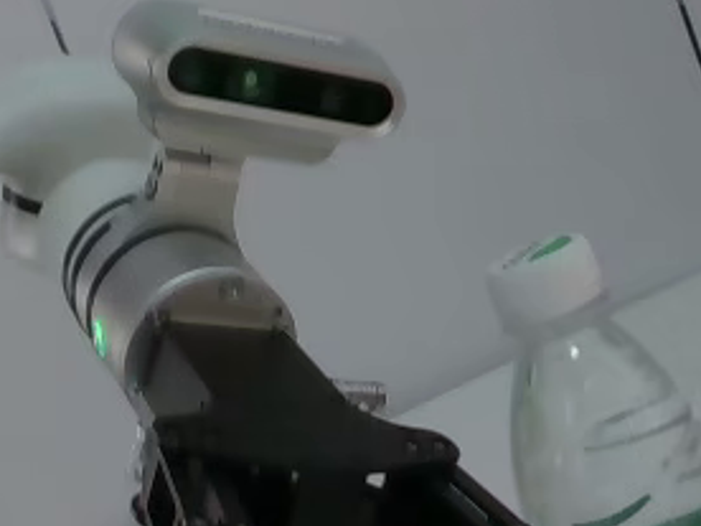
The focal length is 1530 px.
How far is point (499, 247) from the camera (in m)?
1.042
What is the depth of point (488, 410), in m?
0.944
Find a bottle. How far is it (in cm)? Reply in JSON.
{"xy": [623, 489], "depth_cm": 43.4}
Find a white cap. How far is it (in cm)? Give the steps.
Pixel: (539, 285)
Endpoints: (493, 304), (596, 259)
Size in the image = sqrt((596 - 493)^2 + (304 - 259)^2) = 112 px
True size ≈ 3.3 cm
Depth = focal length * true size / size in the image = 1530 * 3.3 / 112 = 45.1 cm
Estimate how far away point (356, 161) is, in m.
1.008
